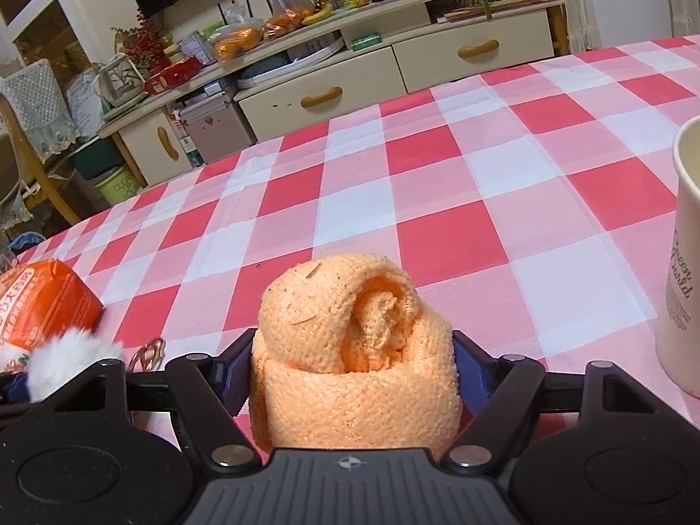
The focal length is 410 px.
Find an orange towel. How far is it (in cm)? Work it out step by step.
Location: (353, 363)
Edge pixels: (252, 349), (453, 359)
Size in the image = sqrt((453 - 252)^2 + (359 - 349)^2) = 201 px
Real size ≈ 5.5 cm
Depth = focal length * real size / size in the image = 410 * 5.5 / 201 = 11.2 cm
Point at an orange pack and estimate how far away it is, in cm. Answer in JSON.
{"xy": [25, 306], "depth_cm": 20.0}
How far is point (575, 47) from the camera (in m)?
1.038
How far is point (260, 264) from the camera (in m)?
0.244
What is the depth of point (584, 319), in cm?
14.0
